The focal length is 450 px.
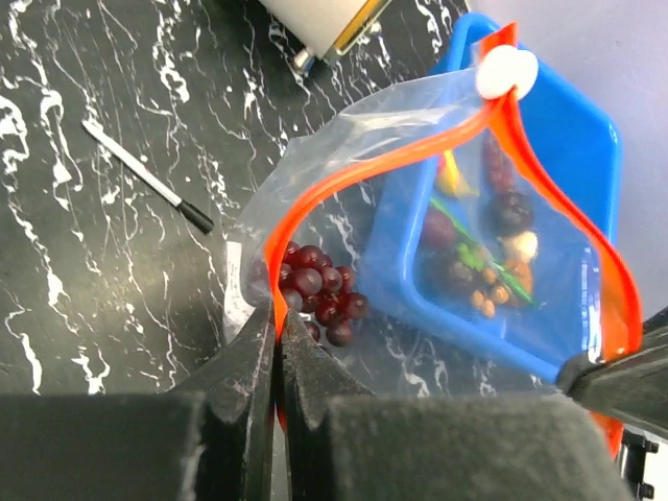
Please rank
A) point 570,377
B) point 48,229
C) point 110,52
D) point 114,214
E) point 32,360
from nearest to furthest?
1. point 570,377
2. point 32,360
3. point 48,229
4. point 114,214
5. point 110,52

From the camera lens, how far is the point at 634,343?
183 mm

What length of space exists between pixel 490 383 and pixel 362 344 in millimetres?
210

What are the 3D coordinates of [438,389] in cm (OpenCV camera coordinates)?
(13.0, 17.5, 58.2)

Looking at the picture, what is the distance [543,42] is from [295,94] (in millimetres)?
438

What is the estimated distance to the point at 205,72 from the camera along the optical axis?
49.9 centimetres

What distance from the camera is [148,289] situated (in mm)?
421

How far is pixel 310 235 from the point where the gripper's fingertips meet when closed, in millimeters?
382

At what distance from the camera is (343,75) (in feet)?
1.981

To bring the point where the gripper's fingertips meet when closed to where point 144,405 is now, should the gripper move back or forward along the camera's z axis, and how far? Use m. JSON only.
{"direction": "back", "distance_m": 0.113}

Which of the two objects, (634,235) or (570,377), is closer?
(570,377)

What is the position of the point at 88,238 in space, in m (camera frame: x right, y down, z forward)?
(-0.231, -0.011, 0.402)

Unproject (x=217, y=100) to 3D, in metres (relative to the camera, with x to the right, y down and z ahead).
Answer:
(-0.132, -0.170, 0.501)

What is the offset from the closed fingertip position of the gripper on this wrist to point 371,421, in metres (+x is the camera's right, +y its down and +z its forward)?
(0.021, -0.007, -0.114)

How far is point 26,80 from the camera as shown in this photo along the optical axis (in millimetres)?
399

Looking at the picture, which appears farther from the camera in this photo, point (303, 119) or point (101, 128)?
point (303, 119)

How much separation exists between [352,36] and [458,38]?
0.129 meters

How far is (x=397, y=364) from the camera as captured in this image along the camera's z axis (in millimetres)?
556

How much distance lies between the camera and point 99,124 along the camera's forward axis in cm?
42.7

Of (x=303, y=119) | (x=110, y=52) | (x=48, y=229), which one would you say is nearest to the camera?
(x=48, y=229)

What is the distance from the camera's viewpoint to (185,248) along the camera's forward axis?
0.448 meters

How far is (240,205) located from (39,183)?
19.8cm

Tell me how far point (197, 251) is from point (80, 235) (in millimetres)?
112

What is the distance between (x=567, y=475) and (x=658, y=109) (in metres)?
0.787

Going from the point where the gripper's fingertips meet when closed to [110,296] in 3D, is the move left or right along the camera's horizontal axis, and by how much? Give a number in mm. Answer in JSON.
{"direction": "left", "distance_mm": 191}

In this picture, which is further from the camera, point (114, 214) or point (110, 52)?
point (110, 52)

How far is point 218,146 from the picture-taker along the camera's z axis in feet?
1.606
